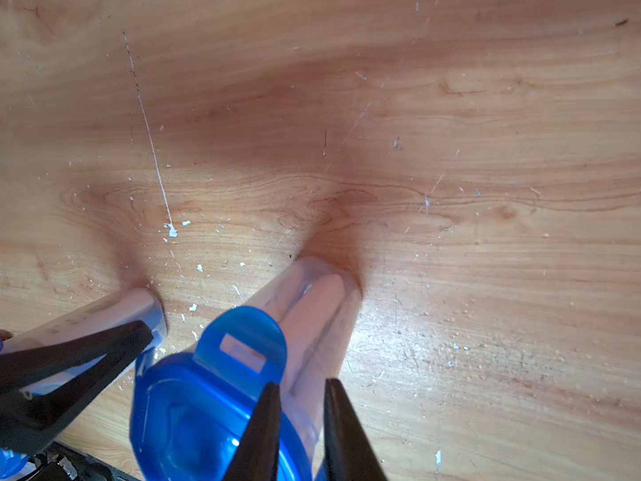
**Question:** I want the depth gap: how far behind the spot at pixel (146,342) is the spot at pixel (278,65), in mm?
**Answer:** 42 millimetres

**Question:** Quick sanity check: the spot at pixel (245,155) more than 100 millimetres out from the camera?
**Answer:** yes

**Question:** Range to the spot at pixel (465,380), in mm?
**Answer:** 231 millimetres

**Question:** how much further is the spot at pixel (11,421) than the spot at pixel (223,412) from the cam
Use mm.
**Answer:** 25 millimetres

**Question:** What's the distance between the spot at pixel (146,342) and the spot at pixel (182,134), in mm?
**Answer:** 168 millimetres

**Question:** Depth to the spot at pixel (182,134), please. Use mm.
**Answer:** 257 millimetres

